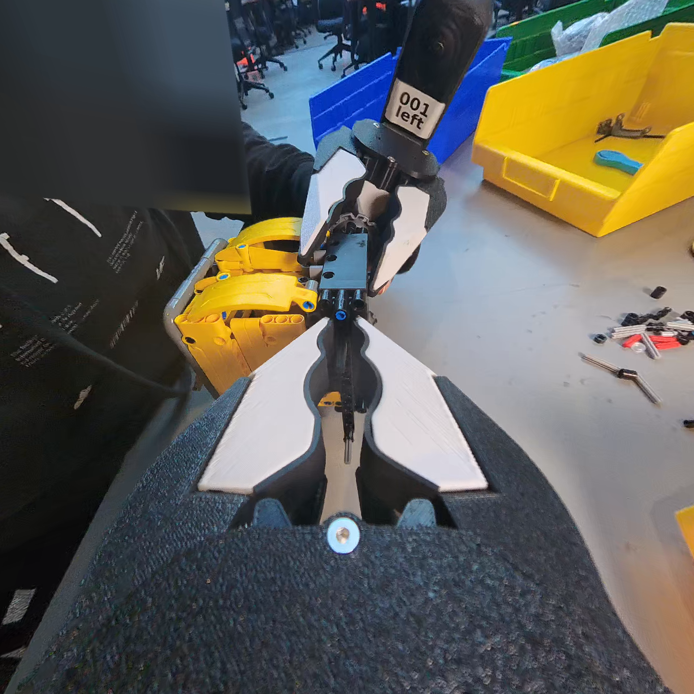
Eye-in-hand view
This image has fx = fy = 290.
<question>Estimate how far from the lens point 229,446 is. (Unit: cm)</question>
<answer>About 7.2 cm.</answer>
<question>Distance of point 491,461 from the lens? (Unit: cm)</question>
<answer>About 6.9 cm.</answer>
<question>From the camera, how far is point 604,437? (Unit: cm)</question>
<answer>About 19.7 cm.</answer>
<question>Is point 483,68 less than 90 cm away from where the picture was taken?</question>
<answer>Yep.</answer>
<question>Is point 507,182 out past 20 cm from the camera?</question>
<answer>Yep.</answer>
